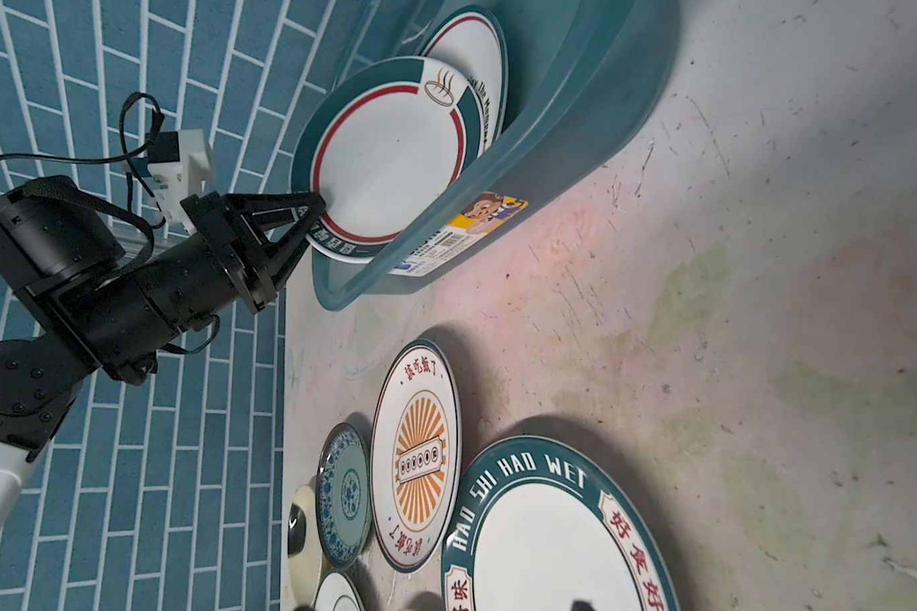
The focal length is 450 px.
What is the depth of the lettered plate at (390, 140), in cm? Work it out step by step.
Actual span ≈ 14.3 cm
Opposite edges: (326, 200), (458, 72)
Span in the image = √((458 - 326)² + (200 - 72)²) = 184 px
Distance = focal length · actual span / span in the image = 450 · 14.3 / 184 = 35.0 cm
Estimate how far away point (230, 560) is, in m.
0.770
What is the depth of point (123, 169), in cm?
67.3
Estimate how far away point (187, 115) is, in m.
0.591
